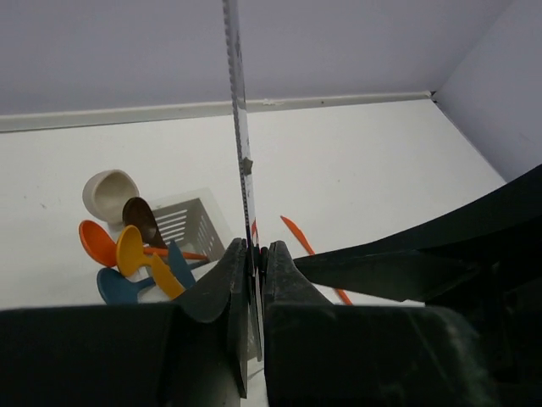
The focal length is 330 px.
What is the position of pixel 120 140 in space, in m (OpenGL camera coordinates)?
(-0.242, 0.107, -0.522)

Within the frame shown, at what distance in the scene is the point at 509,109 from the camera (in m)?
0.803

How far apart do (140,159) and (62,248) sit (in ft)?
0.569

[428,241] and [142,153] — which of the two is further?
[142,153]

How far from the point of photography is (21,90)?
48.2 centimetres

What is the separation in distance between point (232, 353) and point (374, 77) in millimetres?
839

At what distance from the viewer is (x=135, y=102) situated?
57.9cm

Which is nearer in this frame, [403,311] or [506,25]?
[403,311]

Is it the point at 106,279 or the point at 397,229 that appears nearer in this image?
the point at 106,279

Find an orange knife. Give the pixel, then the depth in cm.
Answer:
(296, 233), 52.3 cm

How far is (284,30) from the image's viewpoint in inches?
22.89

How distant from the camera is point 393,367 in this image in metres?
0.030

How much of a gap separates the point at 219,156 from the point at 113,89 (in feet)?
0.672

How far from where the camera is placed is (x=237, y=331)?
3.14 inches

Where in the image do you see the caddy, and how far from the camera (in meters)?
(193, 222), 0.381 meters

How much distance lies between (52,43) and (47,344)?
0.555 meters

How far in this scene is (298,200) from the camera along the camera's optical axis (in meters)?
0.563

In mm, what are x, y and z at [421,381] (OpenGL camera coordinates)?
(13, -15, -29)

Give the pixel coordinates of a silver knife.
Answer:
[240, 144]

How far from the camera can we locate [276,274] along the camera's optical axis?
10.0cm
